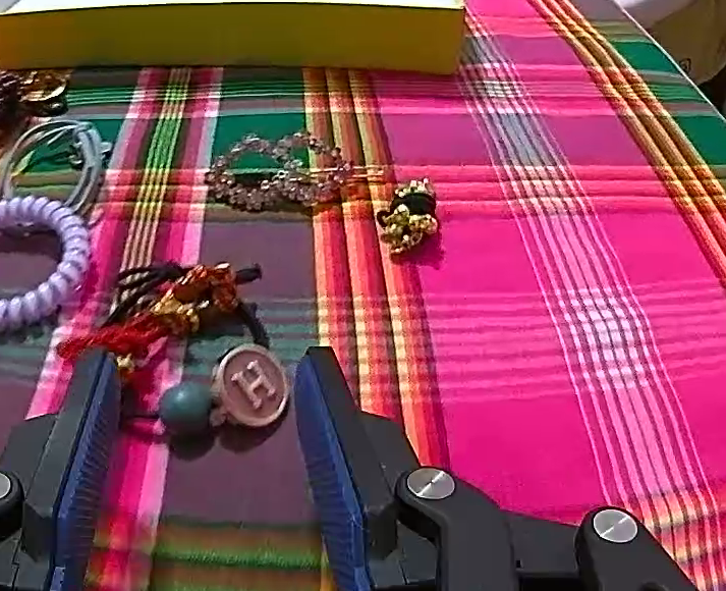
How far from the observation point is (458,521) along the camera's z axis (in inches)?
3.14

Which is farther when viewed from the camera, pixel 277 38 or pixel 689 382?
pixel 277 38

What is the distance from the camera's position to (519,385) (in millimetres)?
168

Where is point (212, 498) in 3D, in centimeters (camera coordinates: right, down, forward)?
(-3.3, 4.8, 13.9)

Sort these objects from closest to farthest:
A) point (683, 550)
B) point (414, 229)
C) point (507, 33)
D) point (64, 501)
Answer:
point (64, 501)
point (683, 550)
point (414, 229)
point (507, 33)

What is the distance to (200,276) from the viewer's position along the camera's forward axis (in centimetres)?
16.9

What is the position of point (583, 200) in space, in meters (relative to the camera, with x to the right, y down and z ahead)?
(0.083, -0.032, 0.222)

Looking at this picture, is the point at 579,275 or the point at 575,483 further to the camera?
the point at 579,275

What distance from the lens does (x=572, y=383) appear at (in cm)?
16.9

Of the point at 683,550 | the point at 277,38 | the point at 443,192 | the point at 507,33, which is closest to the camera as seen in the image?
the point at 683,550

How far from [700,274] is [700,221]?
0.030m

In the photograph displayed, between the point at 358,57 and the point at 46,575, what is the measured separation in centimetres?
25.1

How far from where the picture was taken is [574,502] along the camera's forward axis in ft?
0.476

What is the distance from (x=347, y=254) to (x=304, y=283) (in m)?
0.018

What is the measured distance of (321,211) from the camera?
211 millimetres

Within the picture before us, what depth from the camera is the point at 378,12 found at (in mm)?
251

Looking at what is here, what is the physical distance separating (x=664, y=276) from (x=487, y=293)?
68 mm

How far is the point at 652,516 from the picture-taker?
0.468 ft

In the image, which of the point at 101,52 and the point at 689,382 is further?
the point at 101,52

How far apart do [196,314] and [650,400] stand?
5.23 inches

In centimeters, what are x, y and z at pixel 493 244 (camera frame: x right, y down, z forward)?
(4.3, -1.6, 20.4)

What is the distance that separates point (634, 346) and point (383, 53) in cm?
16.8

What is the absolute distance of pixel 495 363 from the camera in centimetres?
17.2
